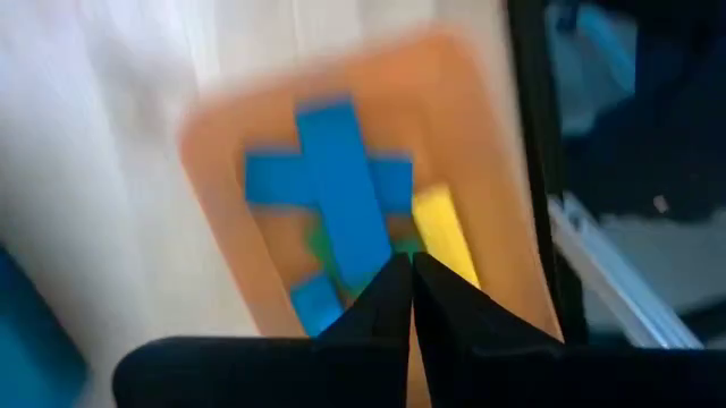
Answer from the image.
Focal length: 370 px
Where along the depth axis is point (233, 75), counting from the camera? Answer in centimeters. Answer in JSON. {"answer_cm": 18.1}
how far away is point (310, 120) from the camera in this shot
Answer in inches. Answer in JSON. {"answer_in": 6.5}
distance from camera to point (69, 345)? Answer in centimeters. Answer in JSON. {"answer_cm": 17.1}
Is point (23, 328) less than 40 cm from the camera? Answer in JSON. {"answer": true}
